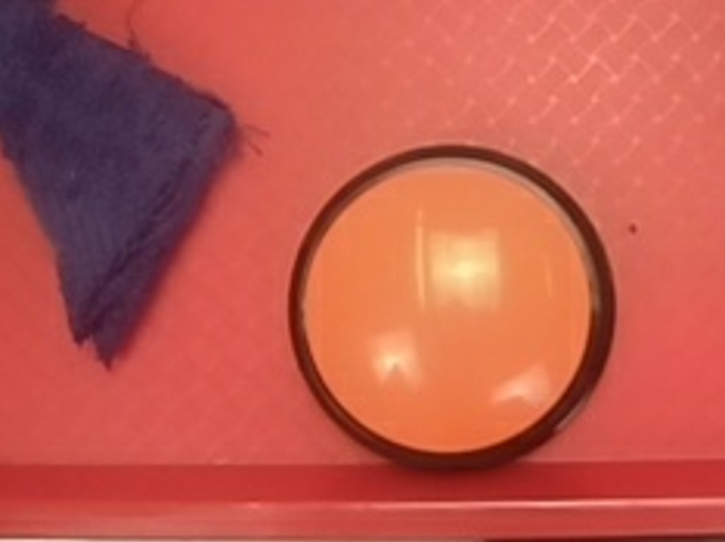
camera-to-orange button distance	0.243 metres
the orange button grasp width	0.077 metres
